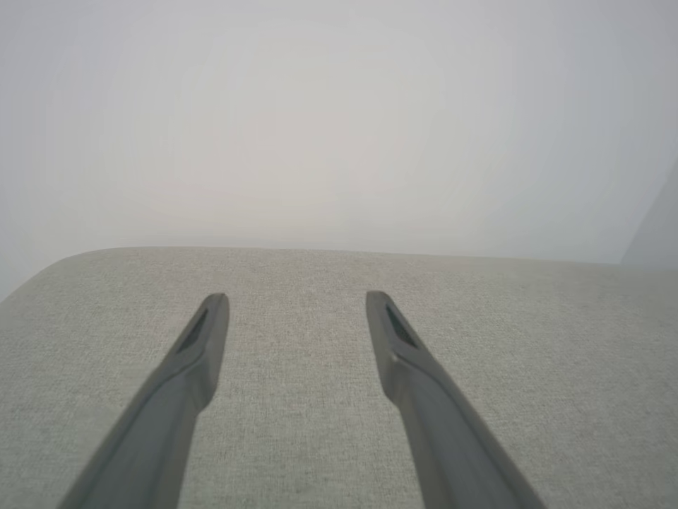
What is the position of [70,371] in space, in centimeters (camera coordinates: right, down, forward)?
(-19.7, 8.7, 23.4)

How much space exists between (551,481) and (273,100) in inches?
20.02

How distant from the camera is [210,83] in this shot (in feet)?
1.54

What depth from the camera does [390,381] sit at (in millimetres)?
80

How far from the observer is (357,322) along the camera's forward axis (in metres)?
0.29

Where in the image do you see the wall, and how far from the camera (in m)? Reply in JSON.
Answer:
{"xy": [304, 121], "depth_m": 0.522}

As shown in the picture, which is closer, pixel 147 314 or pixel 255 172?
pixel 147 314

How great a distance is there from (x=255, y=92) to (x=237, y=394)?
42.3 cm

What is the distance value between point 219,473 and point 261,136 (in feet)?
1.49

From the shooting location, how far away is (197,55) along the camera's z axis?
447 millimetres

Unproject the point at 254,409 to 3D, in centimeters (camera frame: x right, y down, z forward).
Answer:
(-5.4, 10.0, 22.0)

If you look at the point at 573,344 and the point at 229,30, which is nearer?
the point at 573,344

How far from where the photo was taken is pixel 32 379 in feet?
0.75

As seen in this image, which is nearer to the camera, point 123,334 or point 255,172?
point 123,334

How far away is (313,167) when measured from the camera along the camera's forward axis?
0.56 metres

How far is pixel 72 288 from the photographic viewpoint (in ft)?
1.05

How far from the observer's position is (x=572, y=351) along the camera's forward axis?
0.28 m

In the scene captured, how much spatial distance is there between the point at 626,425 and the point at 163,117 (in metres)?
0.60
